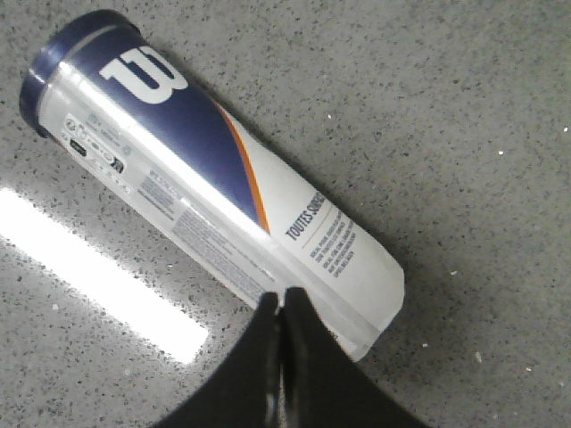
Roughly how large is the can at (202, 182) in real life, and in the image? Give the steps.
True size ≈ 21.1 cm
Edge pixels: (47, 44), (376, 337)
Size in pixels = √((376 − 47)² + (337 − 44)²) = 441 px
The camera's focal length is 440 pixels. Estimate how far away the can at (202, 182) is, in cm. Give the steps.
Depth = focal length × true size ÷ size in pixels = 440 × 21.1 ÷ 441 = 21.1 cm
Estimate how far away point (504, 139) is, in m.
0.311
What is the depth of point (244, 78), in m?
0.291
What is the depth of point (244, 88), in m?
0.290
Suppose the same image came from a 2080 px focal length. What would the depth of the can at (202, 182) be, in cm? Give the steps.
Depth = focal length × true size ÷ size in pixels = 2080 × 21.1 ÷ 441 = 99.5 cm
